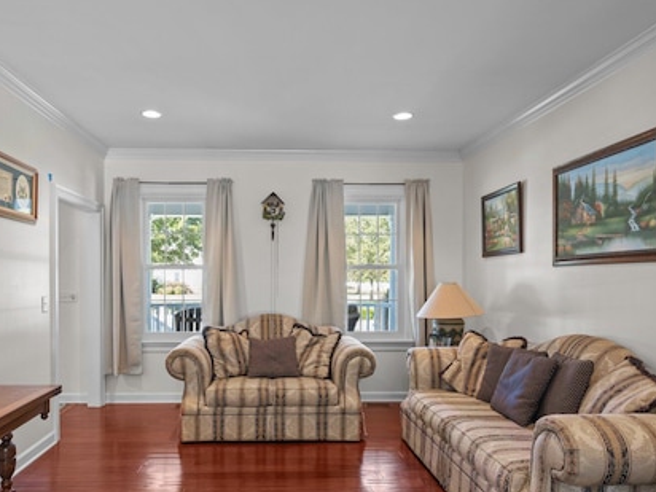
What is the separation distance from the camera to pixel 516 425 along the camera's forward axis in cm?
299

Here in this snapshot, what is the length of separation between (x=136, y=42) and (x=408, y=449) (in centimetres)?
335

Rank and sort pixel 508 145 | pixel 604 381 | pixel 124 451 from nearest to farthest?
pixel 604 381
pixel 124 451
pixel 508 145

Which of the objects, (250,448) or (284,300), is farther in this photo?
(284,300)

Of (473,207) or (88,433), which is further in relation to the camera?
(473,207)

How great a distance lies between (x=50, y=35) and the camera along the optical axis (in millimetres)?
2762

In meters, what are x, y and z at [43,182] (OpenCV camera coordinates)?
(-2.20, -0.49, 3.83)

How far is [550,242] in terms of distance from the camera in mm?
3929

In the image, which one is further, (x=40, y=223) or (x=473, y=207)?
(x=473, y=207)

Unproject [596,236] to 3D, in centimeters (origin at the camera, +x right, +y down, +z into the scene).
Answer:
(166, -5, 337)

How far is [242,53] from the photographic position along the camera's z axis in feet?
10.0

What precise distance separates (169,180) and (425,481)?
3.75m

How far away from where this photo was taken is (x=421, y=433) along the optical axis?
359 centimetres

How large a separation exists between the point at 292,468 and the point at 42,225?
2.59 metres

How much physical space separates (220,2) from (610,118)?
2.40 meters

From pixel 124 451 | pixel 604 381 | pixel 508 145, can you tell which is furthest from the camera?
pixel 508 145

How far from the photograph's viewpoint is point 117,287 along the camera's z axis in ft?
16.5

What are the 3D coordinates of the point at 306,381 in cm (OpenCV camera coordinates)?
(-19, 114, 422)

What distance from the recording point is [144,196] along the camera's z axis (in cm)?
530

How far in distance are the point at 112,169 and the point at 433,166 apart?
338 cm

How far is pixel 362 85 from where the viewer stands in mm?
3622

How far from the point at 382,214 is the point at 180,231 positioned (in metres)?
2.19

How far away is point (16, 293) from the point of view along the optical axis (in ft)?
10.9
